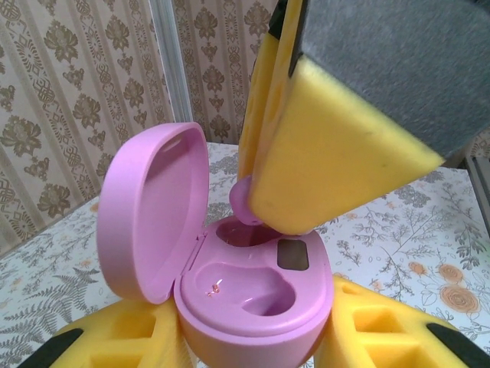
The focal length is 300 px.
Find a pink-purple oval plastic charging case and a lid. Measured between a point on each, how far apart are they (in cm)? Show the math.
Pink-purple oval plastic charging case: at (250, 287), depth ~ 7.5 cm
Lid: at (154, 195), depth ~ 7.9 cm
Difference across the image ~ 3.4 cm
Depth difference = 7.9 - 7.5 = 0.4 cm
Distance = sqrt(difference across the image**2 + depth difference**2) = sqrt(3.4**2 + 0.4**2) = 3.4 cm
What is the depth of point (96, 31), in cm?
62.1
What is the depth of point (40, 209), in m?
0.570
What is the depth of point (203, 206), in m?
0.107
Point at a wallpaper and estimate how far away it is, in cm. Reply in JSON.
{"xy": [82, 82], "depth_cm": 61.1}
